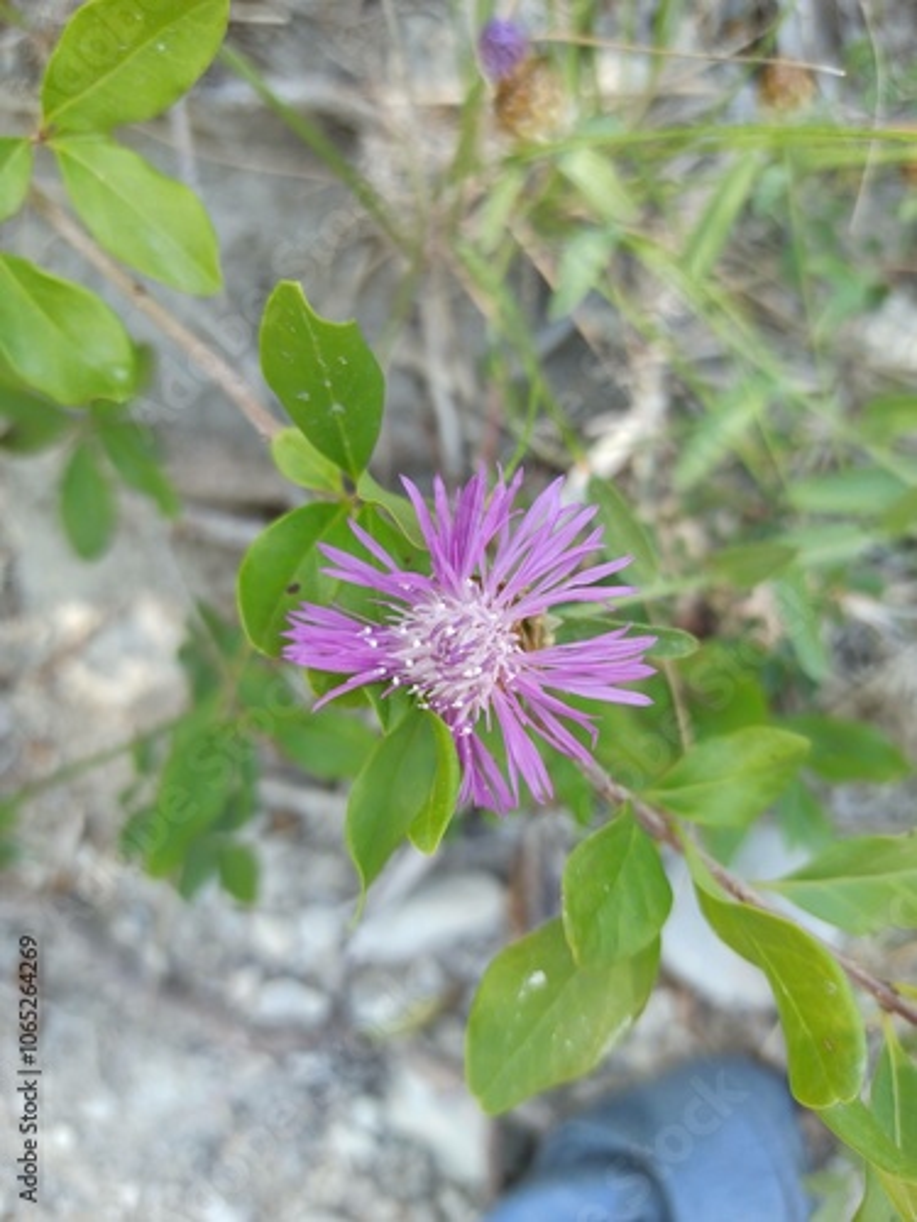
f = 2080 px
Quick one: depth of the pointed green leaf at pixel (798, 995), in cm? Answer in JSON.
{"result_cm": 28.3}
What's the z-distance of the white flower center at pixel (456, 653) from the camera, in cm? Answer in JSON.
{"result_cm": 28.9}
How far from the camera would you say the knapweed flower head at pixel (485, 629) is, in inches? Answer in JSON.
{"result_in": 11.5}
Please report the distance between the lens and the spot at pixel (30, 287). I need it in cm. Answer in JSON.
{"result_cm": 30.3}
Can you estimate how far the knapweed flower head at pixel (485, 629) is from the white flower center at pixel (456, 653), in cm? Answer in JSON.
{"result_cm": 0.6}
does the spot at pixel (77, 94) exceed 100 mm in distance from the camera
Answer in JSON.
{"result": true}
